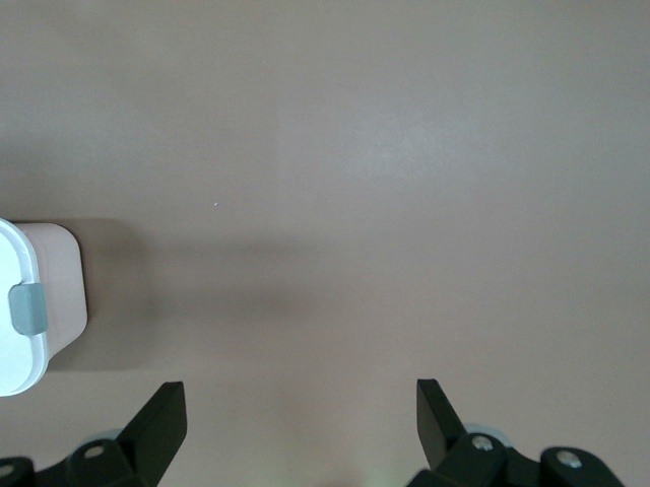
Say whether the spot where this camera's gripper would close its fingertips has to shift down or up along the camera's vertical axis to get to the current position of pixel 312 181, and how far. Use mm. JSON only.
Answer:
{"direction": "up", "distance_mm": 159}

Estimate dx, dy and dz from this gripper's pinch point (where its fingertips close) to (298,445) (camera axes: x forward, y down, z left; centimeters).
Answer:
(51.5, 28.9, 4.0)

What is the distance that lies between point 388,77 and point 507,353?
480 mm

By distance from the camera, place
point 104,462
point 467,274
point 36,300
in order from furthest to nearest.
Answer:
point 467,274, point 36,300, point 104,462

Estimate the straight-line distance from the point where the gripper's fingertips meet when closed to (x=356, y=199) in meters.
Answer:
0.47

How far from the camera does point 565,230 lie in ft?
2.01

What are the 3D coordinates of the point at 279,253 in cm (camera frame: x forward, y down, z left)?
(62.6, 1.3, 7.6)

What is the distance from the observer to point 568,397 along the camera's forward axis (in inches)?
25.81

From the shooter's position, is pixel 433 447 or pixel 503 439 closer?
pixel 433 447

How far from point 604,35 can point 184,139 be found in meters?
0.64

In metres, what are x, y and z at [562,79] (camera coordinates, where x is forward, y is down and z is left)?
(0.578, -0.246, -0.349)

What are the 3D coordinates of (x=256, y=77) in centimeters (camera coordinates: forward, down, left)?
(58.5, -25.1, 10.6)

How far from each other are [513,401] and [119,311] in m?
0.68

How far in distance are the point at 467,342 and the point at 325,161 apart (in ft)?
1.22

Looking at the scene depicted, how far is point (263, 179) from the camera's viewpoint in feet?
2.00

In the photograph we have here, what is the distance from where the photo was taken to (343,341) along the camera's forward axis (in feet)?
2.12

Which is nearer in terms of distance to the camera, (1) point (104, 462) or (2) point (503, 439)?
(1) point (104, 462)

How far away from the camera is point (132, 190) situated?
0.61m

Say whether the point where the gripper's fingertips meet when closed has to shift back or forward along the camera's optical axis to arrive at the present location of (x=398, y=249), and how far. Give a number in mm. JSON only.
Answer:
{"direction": "forward", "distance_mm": 459}

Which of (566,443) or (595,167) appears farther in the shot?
(566,443)

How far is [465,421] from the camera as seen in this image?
0.67 meters

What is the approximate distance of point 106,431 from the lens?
68.0 centimetres

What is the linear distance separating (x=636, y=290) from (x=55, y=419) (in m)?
1.00

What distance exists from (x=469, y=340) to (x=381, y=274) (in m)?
0.18

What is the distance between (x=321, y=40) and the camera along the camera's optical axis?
22.64 inches

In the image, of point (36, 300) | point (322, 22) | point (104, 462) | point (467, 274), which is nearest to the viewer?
point (104, 462)

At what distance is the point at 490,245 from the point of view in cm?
61.9
